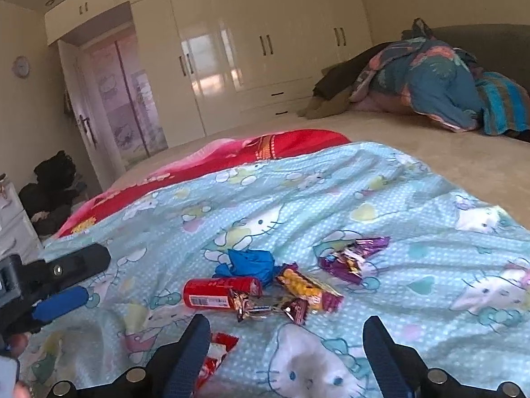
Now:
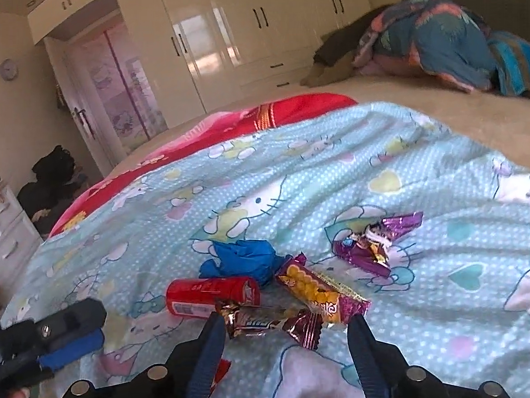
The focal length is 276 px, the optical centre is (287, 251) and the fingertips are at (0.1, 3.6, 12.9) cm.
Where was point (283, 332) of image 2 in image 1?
[280, 312]
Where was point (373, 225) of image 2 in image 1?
[350, 244]
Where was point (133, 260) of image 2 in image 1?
[153, 262]
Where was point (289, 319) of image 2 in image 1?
[285, 302]
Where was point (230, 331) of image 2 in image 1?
[240, 315]
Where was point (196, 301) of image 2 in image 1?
[211, 294]
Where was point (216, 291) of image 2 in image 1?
[229, 286]
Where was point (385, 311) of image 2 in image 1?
[354, 304]
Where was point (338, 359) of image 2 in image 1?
[319, 334]
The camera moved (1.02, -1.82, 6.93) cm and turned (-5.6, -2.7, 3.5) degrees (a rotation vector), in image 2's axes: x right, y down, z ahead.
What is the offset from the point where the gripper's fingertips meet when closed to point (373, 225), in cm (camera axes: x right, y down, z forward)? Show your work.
Match in image 1: (350, 244)
Lens distortion: too large to triangulate
Depth ~ 21.6 cm
Right of the camera ~ 7.0 cm
Down from the camera ~ -2.1 cm
From the fingertips = (right, down, depth) - fingertips = (7.0, -2.1, 21.6) - (0.1, 3.6, 12.9) = (6.9, -5.7, 8.7) cm
Between the fingers? no
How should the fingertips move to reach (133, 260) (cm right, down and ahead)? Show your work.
Match in image 1: (153, 262)
Lens distortion: too large to triangulate
Depth ~ 26.8 cm
Right of the camera ~ -16.9 cm
Down from the camera ~ 1.1 cm
From the fingertips = (right, down, depth) - fingertips = (-16.9, 1.1, 26.8) - (0.1, 3.6, 12.9) = (-17.0, -2.5, 13.9) cm
Between the fingers? no
